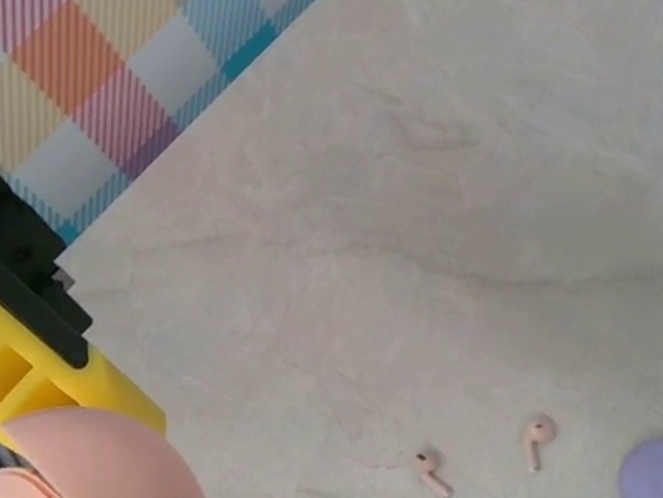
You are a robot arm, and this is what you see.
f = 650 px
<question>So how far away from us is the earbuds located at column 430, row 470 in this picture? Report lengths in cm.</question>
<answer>40.5cm</answer>
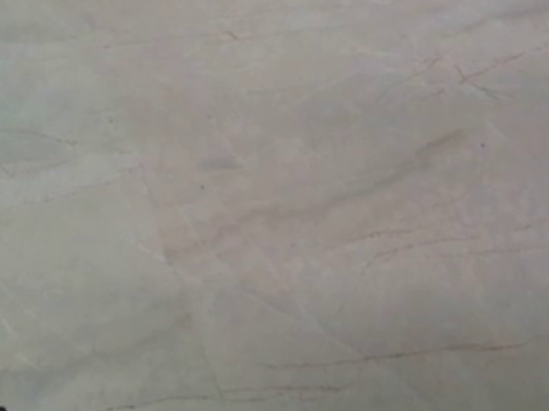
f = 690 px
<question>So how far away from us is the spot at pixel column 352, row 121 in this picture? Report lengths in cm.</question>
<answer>21.7cm</answer>
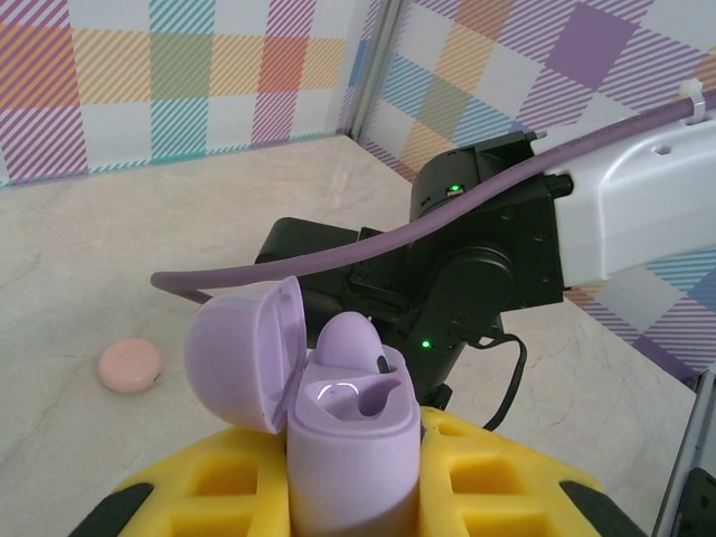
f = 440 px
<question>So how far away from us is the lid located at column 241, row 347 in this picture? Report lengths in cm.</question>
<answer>6.0cm</answer>
